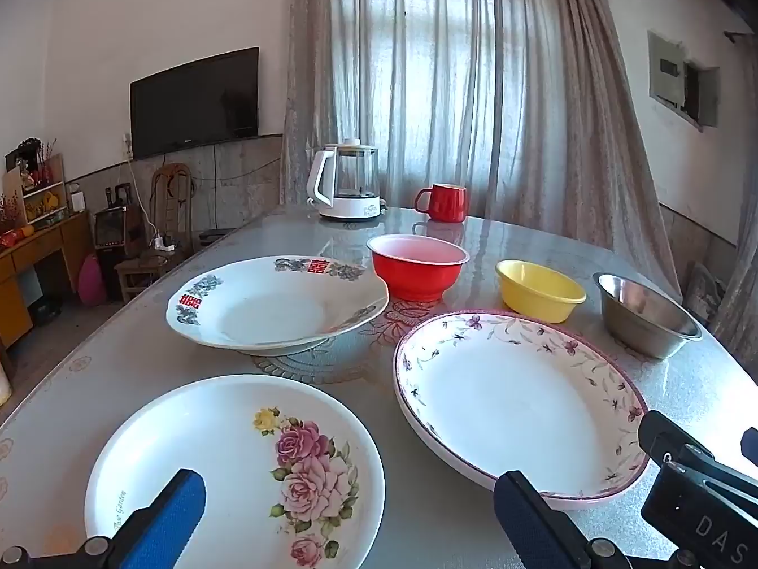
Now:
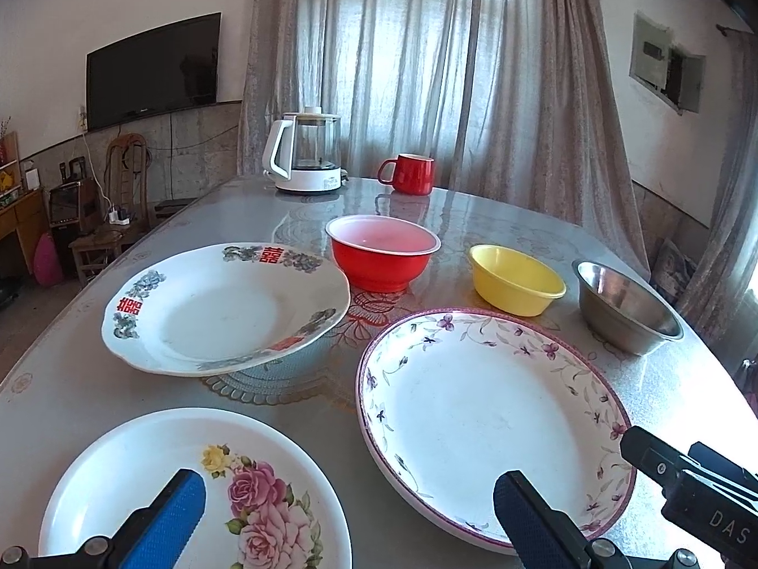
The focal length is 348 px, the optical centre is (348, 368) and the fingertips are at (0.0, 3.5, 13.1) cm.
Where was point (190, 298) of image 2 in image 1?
[243, 301]
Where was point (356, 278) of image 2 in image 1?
[394, 288]
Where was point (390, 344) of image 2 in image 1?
[423, 336]
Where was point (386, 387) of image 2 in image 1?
[419, 371]
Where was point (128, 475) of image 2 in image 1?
[181, 435]
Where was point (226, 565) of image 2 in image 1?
[268, 506]
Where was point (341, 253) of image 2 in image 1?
[380, 265]
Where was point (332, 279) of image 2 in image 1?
[372, 284]
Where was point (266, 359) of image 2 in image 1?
[313, 342]
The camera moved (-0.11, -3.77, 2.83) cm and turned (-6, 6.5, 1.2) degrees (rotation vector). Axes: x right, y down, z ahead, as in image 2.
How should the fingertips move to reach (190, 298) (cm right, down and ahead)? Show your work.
Match in image 1: (243, 301)
Lens distortion: too large to triangulate
Depth by eye ≈ 29.0 cm
Right of the camera ≈ -14.4 cm
Down from the camera ≈ -6.4 cm
From the fingertips = (right, down, depth) - fingertips = (-14.4, -6.4, 29.0) - (0.0, 3.5, 13.1) = (-14.4, -9.9, 15.9) cm
Would the fingertips close on that exact spot? no
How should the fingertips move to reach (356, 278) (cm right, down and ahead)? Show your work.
Match in image 1: (394, 288)
Lens distortion: small
Corrected for the turn = (394, 288) rotated by (6, -6.5, -1.2) degrees = (353, 249)
Disparity in y = 249 - 278 = -29 px
Pixels from centre = 249 - 368 = -119 px
Depth = (focal length · move down - pixels from centre · move ahead) / disparity = (348 · (-3.77) - (-119) · 2.83) / (-29) = (-1311.96 - (-336.77)) / (-29) = -975.19 / (-29) = 33.6 cm
Right of the camera ≈ 0.8 cm
Down from the camera ≈ -8.9 cm
From the fingertips = (right, down, depth) - fingertips = (0.8, -8.9, 33.6) - (0.0, 3.5, 13.1) = (0.8, -12.4, 20.5) cm
Would the fingertips close on that exact spot? no
